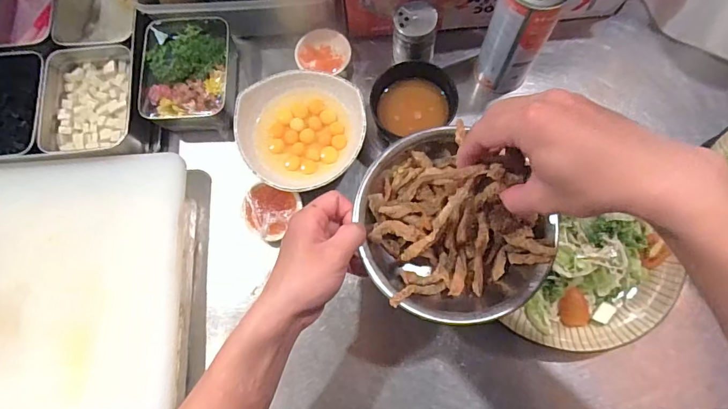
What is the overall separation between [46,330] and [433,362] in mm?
419

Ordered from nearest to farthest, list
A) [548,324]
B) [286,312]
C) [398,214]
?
1. [286,312]
2. [398,214]
3. [548,324]

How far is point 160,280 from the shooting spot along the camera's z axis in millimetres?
463

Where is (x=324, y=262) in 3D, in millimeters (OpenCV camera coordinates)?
(-31, 45, 328)

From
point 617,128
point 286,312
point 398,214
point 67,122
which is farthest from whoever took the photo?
point 67,122

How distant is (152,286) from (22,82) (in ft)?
1.102

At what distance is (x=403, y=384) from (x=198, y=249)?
28.5 centimetres

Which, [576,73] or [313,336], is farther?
[576,73]

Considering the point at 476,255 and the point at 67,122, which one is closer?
the point at 476,255

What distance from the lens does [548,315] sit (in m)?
0.451

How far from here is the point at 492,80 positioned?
0.516 m

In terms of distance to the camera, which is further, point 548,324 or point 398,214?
point 548,324

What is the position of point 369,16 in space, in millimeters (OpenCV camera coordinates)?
(7, -235, 530)

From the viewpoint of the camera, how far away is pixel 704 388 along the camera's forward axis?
44.2cm

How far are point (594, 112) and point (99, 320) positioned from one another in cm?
50.8

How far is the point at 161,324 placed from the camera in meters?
0.457

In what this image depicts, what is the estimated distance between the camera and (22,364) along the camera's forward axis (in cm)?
44.3

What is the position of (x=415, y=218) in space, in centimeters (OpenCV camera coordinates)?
(4.6, 1.2, 37.9)

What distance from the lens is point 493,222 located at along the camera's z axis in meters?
0.383

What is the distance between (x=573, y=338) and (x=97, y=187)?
552 mm

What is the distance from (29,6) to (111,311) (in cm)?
46.6

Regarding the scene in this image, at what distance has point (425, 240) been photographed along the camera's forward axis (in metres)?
0.370

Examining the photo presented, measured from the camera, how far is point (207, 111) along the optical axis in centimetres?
50.8
